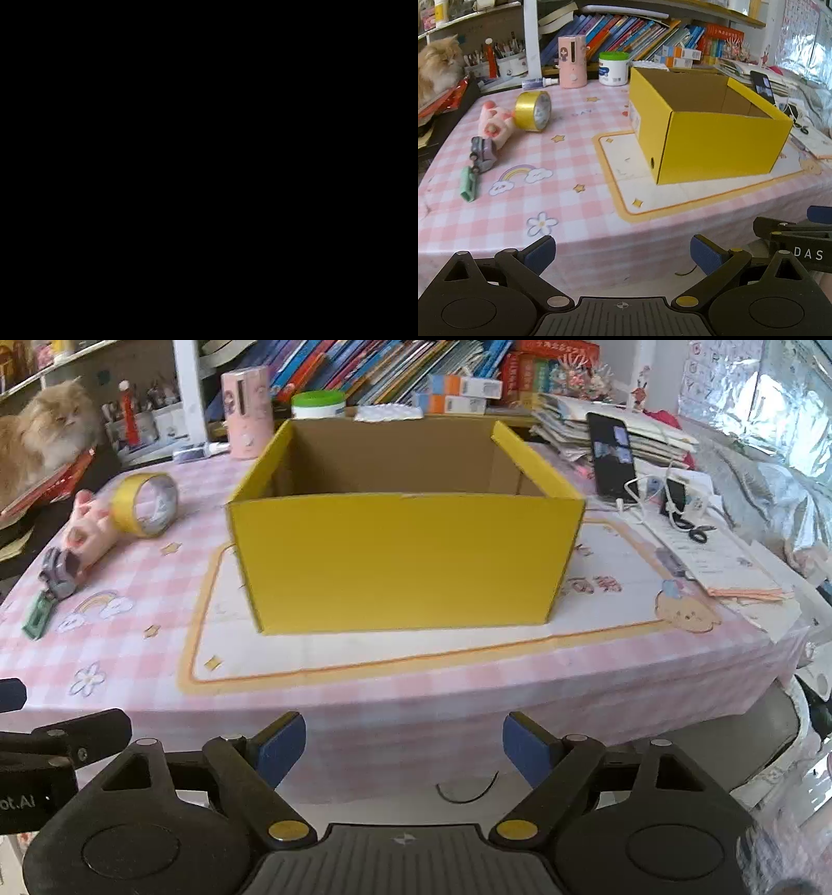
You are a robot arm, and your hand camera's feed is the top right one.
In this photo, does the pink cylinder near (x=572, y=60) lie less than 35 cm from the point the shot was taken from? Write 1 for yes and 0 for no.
0

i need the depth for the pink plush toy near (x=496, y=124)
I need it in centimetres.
Around 33.5 cm

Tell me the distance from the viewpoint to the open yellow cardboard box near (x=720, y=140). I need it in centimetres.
Around 28.4 cm

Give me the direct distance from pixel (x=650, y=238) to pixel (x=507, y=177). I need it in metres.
Around 0.238 m

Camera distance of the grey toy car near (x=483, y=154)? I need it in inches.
Around 11.7 in

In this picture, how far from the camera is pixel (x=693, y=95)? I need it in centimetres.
Around 46.5 cm

